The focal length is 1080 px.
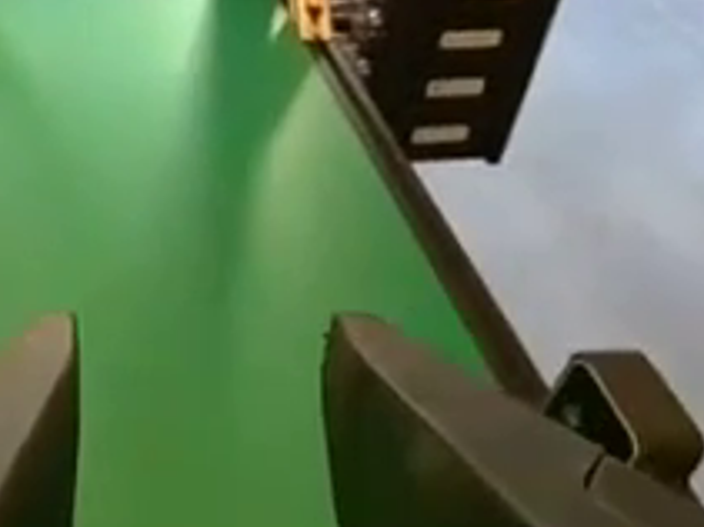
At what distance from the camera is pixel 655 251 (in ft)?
6.529

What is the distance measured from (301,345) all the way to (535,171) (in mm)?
1667

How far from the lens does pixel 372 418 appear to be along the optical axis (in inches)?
3.70

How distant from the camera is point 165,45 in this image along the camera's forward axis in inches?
24.38

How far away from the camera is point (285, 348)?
1.534 feet

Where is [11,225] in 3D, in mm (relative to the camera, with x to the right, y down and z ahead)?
(-156, -17, 483)

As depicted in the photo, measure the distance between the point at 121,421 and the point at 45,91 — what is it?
22.4 cm

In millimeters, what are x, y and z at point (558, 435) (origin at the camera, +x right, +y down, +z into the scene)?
(14, 12, 85)

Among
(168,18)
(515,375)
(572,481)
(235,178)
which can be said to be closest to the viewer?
(572,481)

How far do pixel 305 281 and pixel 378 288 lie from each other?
33mm

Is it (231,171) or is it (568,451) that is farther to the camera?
(231,171)

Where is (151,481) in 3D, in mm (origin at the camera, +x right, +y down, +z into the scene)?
(-74, 81, 402)

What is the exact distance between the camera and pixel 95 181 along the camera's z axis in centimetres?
51.8

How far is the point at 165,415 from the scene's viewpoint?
1.399ft

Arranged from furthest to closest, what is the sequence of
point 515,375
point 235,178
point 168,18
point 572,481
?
point 168,18
point 235,178
point 515,375
point 572,481

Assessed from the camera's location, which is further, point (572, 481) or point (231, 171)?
point (231, 171)

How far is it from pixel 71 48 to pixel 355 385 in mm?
541

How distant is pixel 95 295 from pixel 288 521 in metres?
0.131

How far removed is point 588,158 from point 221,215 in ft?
5.659

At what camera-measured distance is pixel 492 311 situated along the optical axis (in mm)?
506

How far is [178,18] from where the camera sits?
25.36 inches

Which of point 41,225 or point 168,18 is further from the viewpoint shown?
point 168,18

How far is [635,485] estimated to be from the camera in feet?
0.258
